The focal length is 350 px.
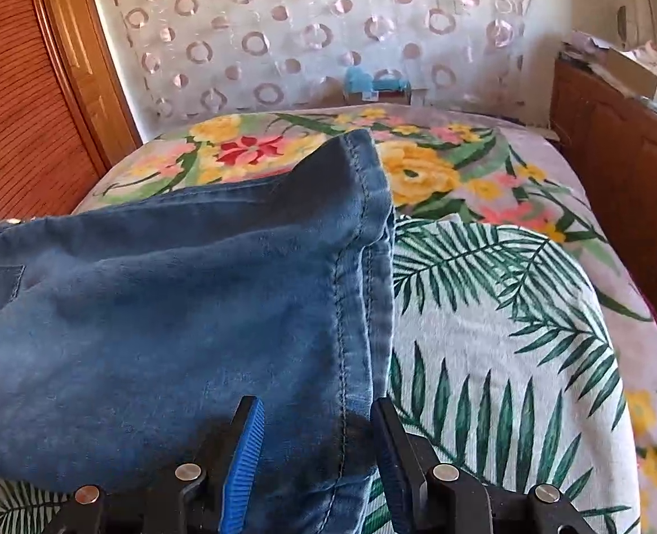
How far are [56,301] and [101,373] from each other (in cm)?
6.3

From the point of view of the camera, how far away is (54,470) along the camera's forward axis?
4.29 inches

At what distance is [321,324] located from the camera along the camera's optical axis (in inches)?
5.65

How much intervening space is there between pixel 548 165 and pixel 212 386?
100.3cm

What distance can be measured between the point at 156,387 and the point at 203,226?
0.127m

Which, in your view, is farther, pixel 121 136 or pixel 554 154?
pixel 121 136

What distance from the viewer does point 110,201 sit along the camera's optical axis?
0.785 meters

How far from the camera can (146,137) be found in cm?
187.7

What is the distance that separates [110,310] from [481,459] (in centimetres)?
19.3

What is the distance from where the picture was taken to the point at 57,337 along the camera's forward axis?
0.151m

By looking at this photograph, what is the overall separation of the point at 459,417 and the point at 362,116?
1090 mm

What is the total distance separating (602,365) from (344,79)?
1791 millimetres

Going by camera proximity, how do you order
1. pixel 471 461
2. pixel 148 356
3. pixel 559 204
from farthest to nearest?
pixel 559 204 > pixel 148 356 > pixel 471 461

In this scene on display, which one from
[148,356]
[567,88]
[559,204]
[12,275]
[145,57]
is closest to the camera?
[148,356]

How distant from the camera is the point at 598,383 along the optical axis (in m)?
0.129

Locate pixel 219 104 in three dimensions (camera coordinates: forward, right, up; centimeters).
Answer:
(174.2, -58.0, 92.0)

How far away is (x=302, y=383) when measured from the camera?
0.131 m

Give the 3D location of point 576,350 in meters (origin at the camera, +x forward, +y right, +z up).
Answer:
(0.146, 0.129, -0.037)

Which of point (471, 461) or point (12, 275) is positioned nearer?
point (471, 461)

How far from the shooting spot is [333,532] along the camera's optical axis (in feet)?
0.322

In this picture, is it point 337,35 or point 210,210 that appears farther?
point 337,35

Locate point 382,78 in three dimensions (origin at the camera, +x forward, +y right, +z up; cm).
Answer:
(157.5, 27.5, 95.6)

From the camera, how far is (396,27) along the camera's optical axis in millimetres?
1400
